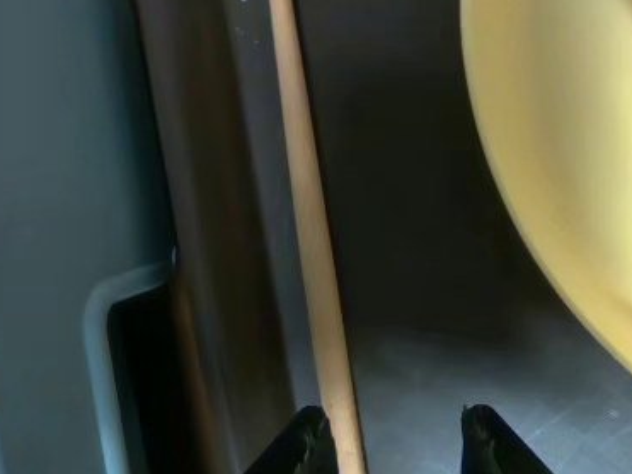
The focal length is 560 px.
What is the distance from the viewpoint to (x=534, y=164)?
0.337ft

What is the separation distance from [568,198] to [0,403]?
0.345 ft

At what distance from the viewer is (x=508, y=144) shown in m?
0.10

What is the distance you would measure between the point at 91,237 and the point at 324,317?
0.170 ft

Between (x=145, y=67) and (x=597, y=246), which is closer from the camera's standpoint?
(x=597, y=246)

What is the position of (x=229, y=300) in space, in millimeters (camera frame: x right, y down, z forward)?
(-20, 15, 134)

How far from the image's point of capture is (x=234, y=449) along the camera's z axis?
132mm

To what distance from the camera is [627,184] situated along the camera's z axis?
4.07 inches

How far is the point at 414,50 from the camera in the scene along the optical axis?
0.12m

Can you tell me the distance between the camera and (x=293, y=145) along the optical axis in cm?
12.9

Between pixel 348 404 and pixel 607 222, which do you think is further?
pixel 348 404

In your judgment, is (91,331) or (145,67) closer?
(91,331)

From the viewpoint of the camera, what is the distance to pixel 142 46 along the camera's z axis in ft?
0.45

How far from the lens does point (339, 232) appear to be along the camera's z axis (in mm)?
129

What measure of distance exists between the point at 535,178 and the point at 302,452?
0.214 ft

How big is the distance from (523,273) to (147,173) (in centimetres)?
9.0

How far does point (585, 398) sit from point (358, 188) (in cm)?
6.9

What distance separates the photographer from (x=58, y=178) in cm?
11.4

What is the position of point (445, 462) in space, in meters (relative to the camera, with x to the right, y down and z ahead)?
(0.030, 0.052, 0.124)

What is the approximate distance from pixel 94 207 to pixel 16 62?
0.099 feet

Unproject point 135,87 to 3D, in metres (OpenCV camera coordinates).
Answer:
(-0.042, -0.035, 0.137)
